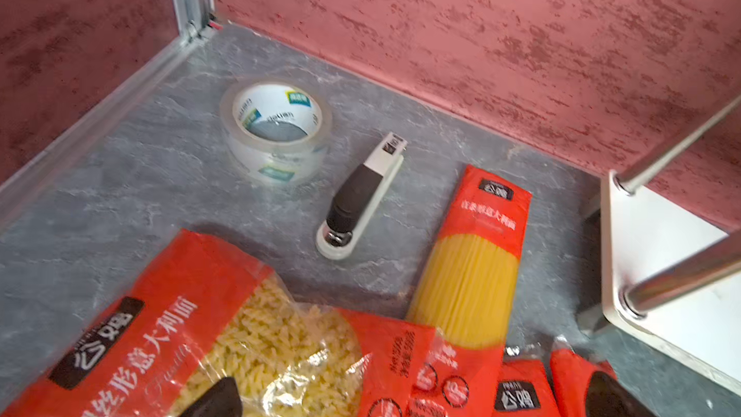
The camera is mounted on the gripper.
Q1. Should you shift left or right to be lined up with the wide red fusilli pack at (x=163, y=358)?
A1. left

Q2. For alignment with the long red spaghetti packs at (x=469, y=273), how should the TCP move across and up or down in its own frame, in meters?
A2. right by 0.056; down by 0.121

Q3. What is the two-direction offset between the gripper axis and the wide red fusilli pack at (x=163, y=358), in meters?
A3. left by 0.144; down by 0.082

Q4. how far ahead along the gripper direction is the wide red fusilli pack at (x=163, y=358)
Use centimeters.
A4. 8.1

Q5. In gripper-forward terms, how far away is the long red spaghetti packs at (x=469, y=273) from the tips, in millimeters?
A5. 200

